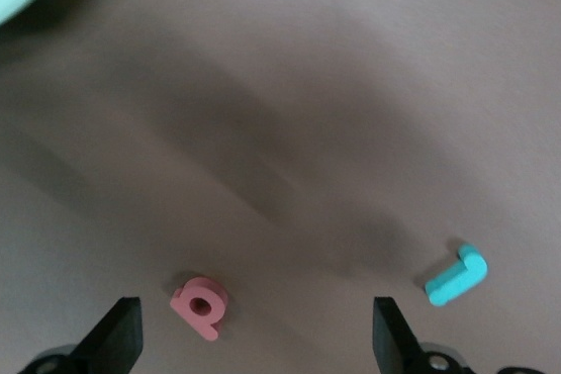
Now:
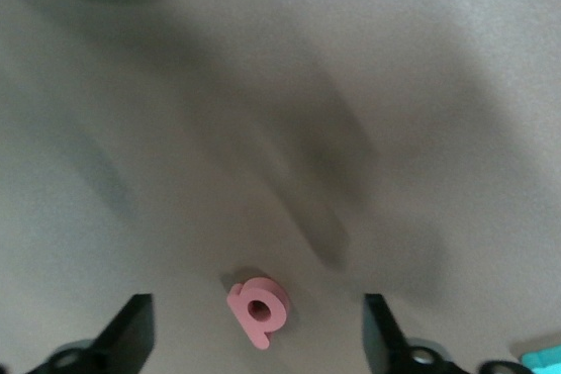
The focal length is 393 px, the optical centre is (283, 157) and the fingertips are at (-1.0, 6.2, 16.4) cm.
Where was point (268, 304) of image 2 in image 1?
[207, 299]
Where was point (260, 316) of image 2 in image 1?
[203, 311]
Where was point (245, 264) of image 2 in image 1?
[182, 268]
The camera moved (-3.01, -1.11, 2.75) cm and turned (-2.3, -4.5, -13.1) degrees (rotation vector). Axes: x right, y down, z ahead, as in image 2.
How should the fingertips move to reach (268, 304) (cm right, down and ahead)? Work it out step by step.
Match in image 1: (207, 299)
Lens distortion: small
Corrected for the turn = (207, 299) rotated by (2.3, 4.5, 13.1) degrees = (212, 263)
Disparity in x = 212 - 268 = -56 px
Pixels from centre = 212 - 283 = -71 px
Depth = (focal length × move right - pixels from centre × move ahead) / disparity = (393 × (-3.01) - (-71) × 2.75) / (-56) = (-1182.93 - (-195.25)) / (-56) = -987.68 / (-56) = 17.6 cm
Right of the camera = (x - centre x) × depth / focal length = (268 - 283) × 17.6 / 393 = -0.7 cm
Down from the camera = (y - centre y) × depth / focal length = (304 - 157) × 17.6 / 393 = 6.6 cm
Offset = (right, down, depth) - fingertips = (-0.7, 6.6, 17.6) - (-1.0, 6.2, 16.4) = (0.3, 0.4, 1.2) cm
Between the fingers? maybe
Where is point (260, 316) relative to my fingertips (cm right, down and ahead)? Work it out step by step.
Match in image 1: (203, 311)
Lens distortion: small
Corrected for the turn = (203, 311) rotated by (2.3, 4.5, 13.1) degrees = (205, 273)
Disparity in x = 205 - 260 = -55 px
Pixels from centre = 205 - 283 = -78 px
Depth = (focal length × move right - pixels from centre × move ahead) / disparity = (393 × (-3.01) - (-78) × 2.75) / (-55) = (-1182.93 - (-214.5)) / (-55) = -968.43 / (-55) = 17.6 cm
Right of the camera = (x - centre x) × depth / focal length = (260 - 283) × 17.6 / 393 = -1.0 cm
Down from the camera = (y - centre y) × depth / focal length = (316 - 157) × 17.6 / 393 = 7.1 cm
Offset = (right, down, depth) - fingertips = (-1.0, 7.1, 17.6) - (-1.0, 6.2, 16.4) = (0.0, 0.9, 1.2) cm
Between the fingers? maybe
